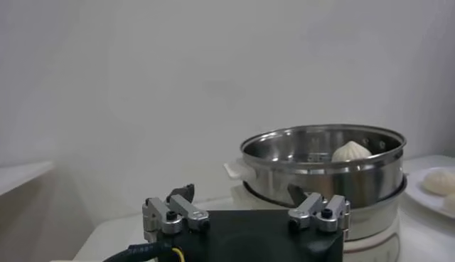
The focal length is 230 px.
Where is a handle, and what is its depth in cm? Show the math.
Pixel: (240, 172)
Edge pixels: (228, 175), (250, 167)
Size in the image = √((250 - 228)² + (175 - 167)²) = 23 px
Real size ≈ 4.1 cm
Distance = focal length × real size / size in the image = 230 × 4.1 / 23 = 41.0 cm
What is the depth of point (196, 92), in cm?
68.1
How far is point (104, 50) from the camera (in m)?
0.615
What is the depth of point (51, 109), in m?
0.620
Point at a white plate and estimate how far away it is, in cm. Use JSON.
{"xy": [430, 200], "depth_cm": 56.2}
